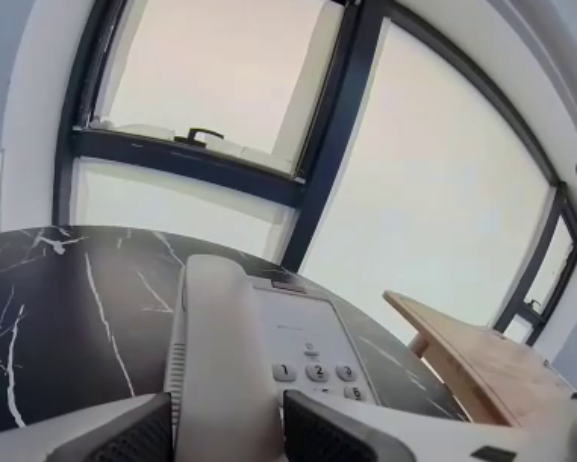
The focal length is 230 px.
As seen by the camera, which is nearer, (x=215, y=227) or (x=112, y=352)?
(x=112, y=352)

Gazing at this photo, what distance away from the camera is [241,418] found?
0.230 ft

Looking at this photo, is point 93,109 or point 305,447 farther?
point 93,109

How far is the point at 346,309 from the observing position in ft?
1.396

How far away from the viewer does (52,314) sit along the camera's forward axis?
134 mm

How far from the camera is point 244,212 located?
0.854 metres

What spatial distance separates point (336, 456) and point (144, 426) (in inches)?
2.54

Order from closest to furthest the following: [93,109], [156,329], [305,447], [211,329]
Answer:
[305,447] < [211,329] < [156,329] < [93,109]

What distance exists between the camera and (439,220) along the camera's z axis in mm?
1033

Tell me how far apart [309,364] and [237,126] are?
832mm

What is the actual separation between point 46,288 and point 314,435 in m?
0.294

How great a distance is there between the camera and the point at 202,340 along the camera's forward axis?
0.089 metres

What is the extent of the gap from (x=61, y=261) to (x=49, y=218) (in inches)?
25.94

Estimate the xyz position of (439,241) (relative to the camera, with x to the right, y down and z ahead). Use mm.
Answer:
(723, 25, 1058)

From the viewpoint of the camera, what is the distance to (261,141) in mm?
835

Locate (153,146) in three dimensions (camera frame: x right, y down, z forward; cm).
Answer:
(-43.8, -31.0, 69.1)

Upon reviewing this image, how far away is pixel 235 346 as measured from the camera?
9.4 cm

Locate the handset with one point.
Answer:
(214, 349)
